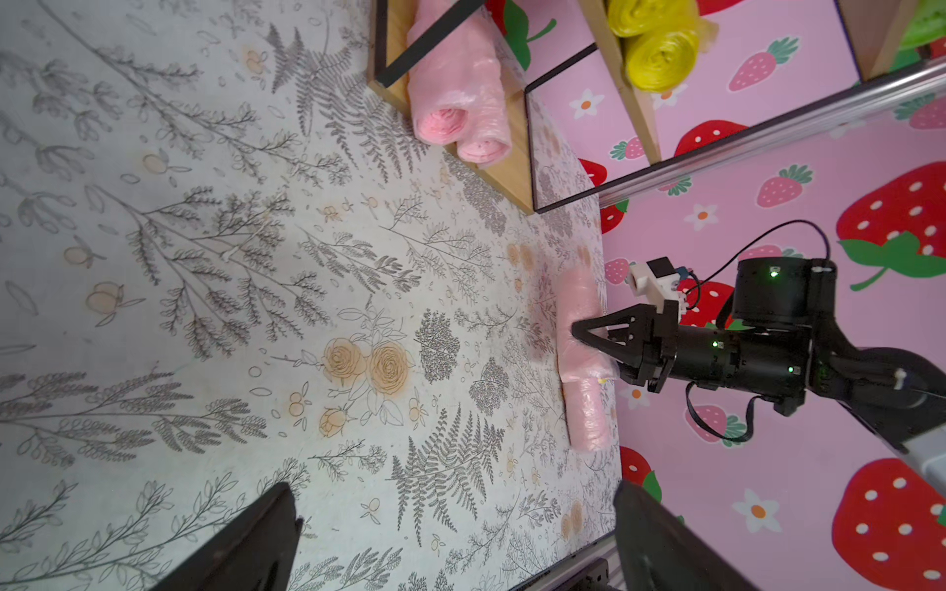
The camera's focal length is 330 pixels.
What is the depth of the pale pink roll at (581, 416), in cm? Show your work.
Real size ≈ 5.5 cm
Opposite edges: (566, 419), (604, 412)
Apparent size = √((604 - 566)² + (419 - 412)²) = 39 px
Depth = focal length · real size / apparent size = 330 · 5.5 / 39 = 46.5 cm
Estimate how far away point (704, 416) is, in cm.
63.2
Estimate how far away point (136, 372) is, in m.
0.150
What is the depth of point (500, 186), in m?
0.422
